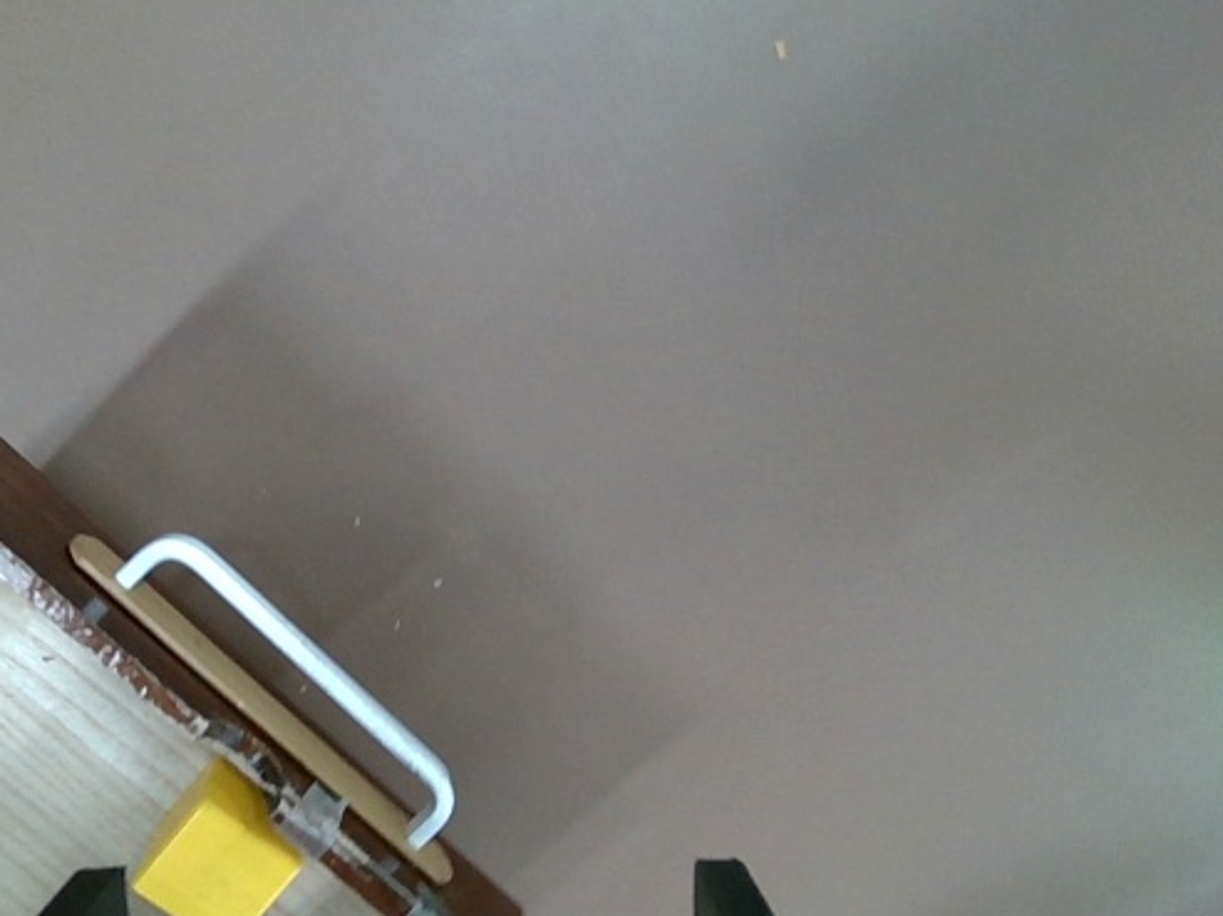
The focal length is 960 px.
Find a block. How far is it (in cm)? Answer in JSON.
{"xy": [219, 857], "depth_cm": 37.5}
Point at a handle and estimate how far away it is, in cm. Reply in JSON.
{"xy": [316, 661], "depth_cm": 38.2}
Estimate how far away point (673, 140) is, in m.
0.470
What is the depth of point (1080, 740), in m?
0.566
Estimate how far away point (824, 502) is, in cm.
52.1
